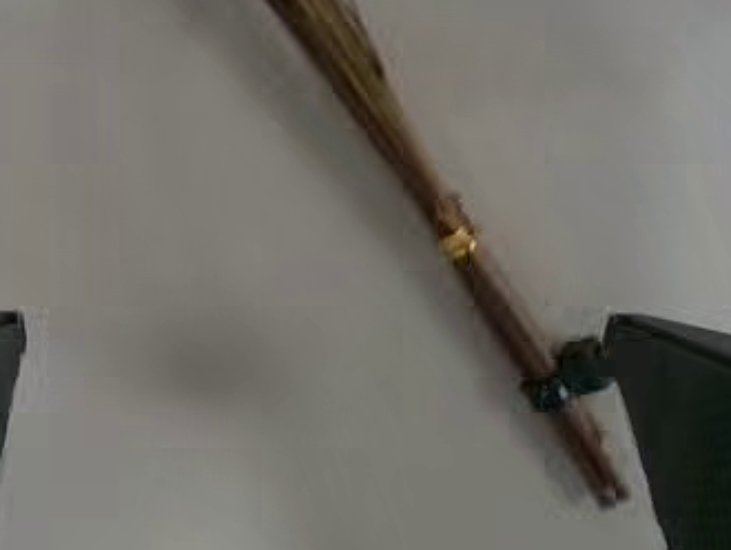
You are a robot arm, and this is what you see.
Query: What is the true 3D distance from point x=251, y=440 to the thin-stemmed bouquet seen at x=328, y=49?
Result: The distance of point x=251, y=440 from the thin-stemmed bouquet seen at x=328, y=49 is about 6.8 centimeters.
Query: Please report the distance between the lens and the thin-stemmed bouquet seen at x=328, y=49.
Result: The thin-stemmed bouquet seen at x=328, y=49 has a depth from the camera of 15.1 centimeters.
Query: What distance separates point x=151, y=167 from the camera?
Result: Point x=151, y=167 lies at roughly 15.4 centimeters from the camera.
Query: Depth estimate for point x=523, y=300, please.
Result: Relative to the camera, point x=523, y=300 sits at a depth of 15.3 centimeters.
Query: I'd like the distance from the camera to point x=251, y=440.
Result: The estimated depth of point x=251, y=440 from the camera is 15.2 centimeters.
